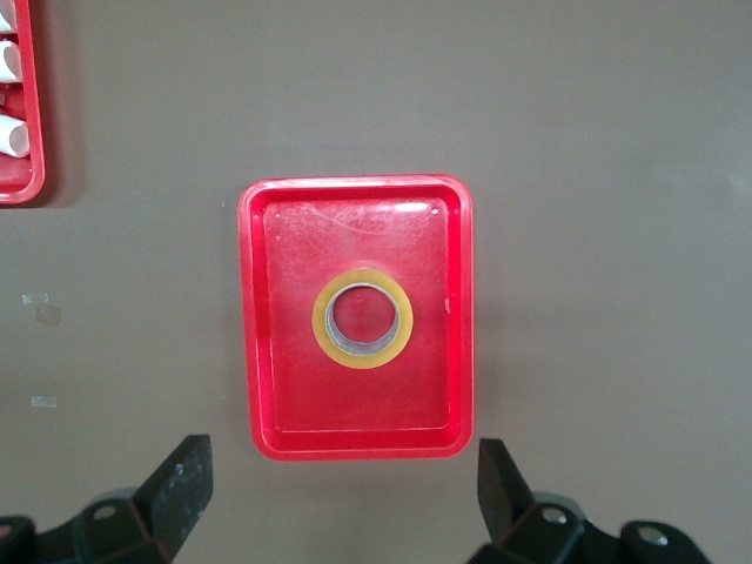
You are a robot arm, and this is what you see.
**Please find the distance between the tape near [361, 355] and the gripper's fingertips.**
The tape near [361, 355] sits 34.5 cm from the gripper's fingertips.

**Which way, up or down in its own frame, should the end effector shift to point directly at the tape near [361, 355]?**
For pointing at the tape near [361, 355], the required vertical shift in the tool frame is down.

